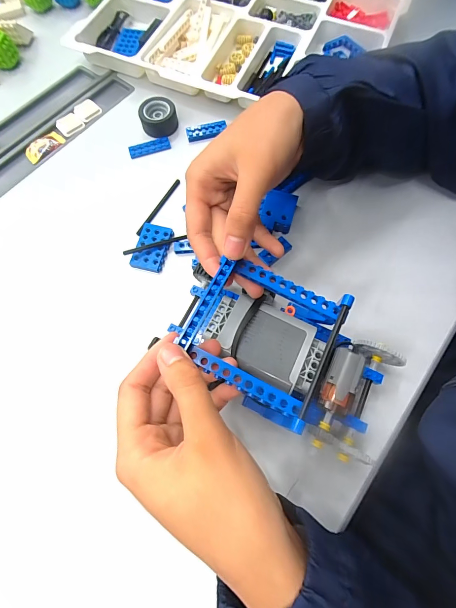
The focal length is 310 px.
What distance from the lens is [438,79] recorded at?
0.825ft

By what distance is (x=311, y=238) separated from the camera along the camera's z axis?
0.314 meters

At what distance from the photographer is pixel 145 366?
201mm

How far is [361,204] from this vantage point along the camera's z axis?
329 millimetres

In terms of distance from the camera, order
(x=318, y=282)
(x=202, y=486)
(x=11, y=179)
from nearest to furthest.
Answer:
(x=202, y=486) → (x=318, y=282) → (x=11, y=179)

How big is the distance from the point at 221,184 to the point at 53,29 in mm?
444

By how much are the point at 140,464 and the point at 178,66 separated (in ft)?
1.423

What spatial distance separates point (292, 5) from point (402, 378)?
0.470m

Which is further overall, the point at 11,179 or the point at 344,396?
the point at 11,179

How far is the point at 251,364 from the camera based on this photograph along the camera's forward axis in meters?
0.227

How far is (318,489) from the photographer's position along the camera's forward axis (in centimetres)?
25.4

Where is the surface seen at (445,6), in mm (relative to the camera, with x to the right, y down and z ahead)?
(301, -412, 397)

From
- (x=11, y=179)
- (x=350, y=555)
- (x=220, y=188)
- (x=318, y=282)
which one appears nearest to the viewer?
(x=350, y=555)

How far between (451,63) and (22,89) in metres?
0.501

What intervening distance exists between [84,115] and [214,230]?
280 mm

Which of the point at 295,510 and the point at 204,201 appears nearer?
the point at 295,510

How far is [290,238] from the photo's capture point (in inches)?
12.34

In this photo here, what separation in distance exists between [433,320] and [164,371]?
0.812ft

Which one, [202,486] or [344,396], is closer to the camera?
[202,486]

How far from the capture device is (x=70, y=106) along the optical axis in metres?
0.365

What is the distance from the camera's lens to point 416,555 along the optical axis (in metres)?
0.230

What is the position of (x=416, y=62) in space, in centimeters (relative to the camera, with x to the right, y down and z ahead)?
(16.0, -20.4, 24.7)

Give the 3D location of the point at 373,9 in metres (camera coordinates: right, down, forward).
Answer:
(0.196, -0.397, 0.387)
